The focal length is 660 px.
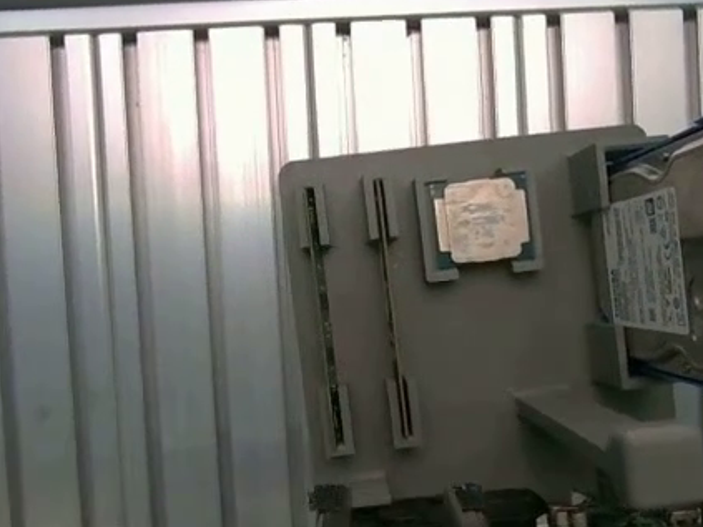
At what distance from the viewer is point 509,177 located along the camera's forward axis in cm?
35.7

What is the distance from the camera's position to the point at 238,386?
367 mm

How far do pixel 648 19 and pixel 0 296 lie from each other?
0.403 metres

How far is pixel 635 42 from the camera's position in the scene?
0.382m

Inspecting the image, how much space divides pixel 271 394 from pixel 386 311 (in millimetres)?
80

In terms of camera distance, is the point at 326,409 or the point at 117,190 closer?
the point at 326,409

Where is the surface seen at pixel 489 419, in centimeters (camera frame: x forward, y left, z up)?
(36.2, -7.7, -8.8)

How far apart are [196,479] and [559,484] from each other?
205mm

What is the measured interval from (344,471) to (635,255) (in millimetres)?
189

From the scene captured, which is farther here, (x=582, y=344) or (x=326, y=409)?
(x=582, y=344)

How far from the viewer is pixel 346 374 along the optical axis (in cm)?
36.0

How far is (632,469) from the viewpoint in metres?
0.227

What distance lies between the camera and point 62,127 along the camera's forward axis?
374 mm

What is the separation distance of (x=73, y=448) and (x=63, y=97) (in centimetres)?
19.9

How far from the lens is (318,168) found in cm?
36.8

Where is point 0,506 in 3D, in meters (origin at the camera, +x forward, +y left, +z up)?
(0.361, 0.199, -0.137)

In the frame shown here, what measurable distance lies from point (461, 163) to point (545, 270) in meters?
0.076

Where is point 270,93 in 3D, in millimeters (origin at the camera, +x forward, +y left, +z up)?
(377, 46, 96)

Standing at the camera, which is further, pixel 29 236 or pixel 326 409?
pixel 29 236

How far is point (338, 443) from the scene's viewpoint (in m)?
0.341

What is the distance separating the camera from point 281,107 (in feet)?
1.235
